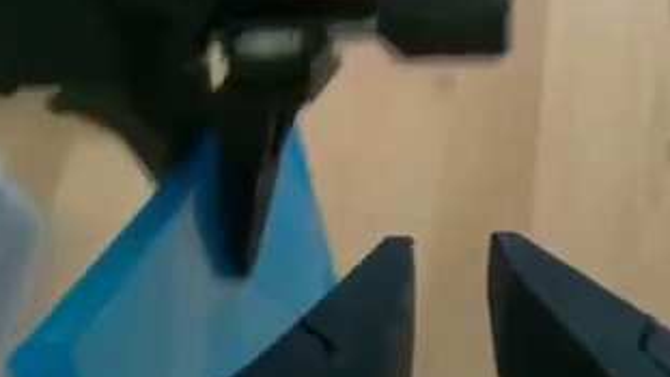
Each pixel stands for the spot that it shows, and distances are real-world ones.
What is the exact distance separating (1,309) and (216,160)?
0.814 feet

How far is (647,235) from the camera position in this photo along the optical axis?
322 millimetres

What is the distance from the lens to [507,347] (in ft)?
0.31

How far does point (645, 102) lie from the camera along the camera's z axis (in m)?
0.35

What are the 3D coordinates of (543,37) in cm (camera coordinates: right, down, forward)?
(11.9, -8.6, 38.7)

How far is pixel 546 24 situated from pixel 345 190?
5.93 inches

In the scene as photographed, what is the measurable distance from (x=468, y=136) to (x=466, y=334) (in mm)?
107

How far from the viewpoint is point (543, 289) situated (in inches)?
3.26

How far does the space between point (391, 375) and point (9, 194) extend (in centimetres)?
38.0

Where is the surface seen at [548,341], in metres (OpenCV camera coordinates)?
(0.024, 0.017, 0.077)

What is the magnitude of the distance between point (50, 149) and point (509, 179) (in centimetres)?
28.5

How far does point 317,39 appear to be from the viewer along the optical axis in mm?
196

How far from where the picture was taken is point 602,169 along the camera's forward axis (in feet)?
1.13

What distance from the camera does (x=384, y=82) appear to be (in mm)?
402

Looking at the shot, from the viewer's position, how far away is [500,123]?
14.56 inches

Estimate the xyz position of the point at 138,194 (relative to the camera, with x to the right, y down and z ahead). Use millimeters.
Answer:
(-114, 3, 414)

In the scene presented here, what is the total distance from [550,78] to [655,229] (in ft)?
0.33

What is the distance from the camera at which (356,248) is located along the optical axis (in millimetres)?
360
